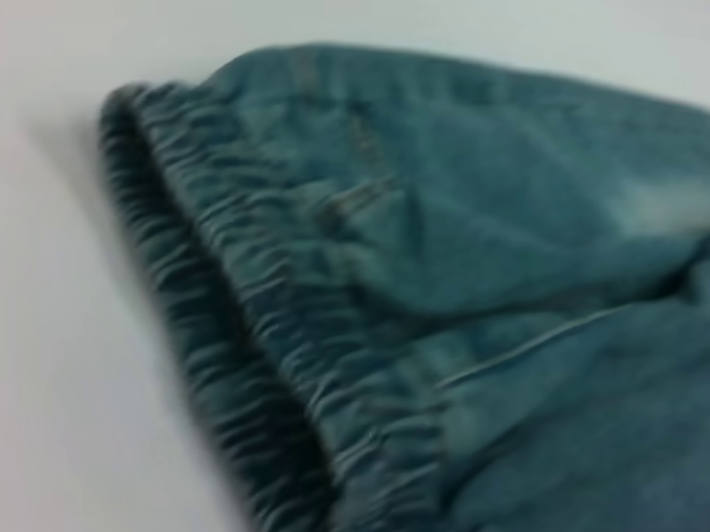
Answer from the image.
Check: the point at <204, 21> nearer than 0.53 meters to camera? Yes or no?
yes
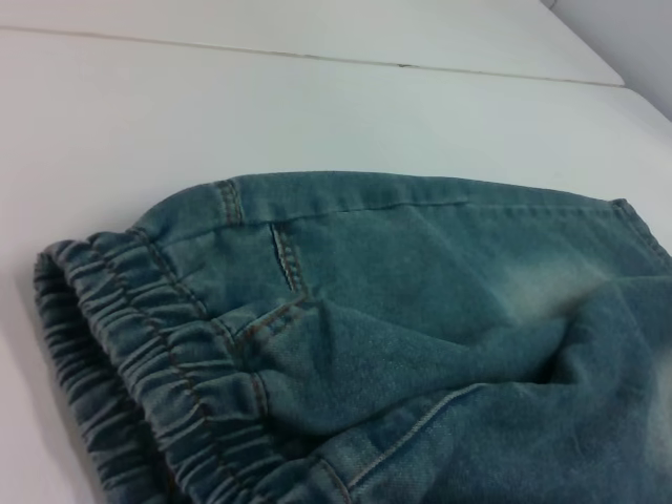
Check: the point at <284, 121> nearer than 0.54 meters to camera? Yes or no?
yes
